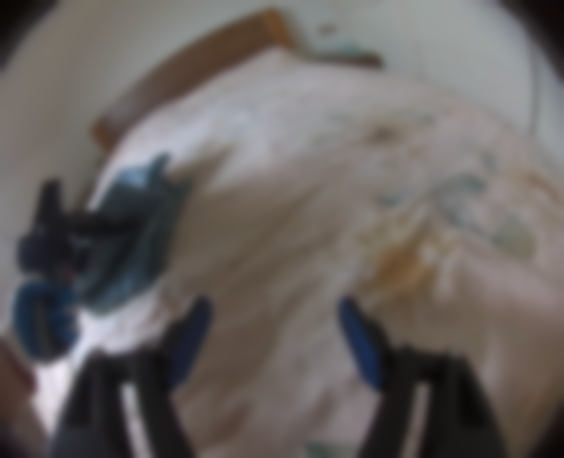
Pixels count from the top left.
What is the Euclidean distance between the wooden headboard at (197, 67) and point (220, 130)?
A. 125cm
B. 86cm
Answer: A
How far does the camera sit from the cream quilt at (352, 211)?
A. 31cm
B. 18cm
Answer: B
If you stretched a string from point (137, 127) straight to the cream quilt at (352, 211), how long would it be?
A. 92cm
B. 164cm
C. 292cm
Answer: B
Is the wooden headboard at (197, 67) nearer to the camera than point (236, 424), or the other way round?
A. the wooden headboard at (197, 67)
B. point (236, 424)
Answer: B
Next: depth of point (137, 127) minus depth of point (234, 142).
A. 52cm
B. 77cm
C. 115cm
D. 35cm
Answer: B
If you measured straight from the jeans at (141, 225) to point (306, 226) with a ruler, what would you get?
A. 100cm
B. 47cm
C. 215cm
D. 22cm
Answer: D
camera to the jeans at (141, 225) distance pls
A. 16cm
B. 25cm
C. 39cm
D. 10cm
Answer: B
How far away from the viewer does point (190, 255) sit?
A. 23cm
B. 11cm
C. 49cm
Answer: A
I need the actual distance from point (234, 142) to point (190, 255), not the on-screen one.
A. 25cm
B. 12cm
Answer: A
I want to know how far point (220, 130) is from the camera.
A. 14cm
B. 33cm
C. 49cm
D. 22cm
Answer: C
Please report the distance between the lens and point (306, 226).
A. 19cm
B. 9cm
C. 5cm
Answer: A
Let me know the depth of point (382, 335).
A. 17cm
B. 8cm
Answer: B
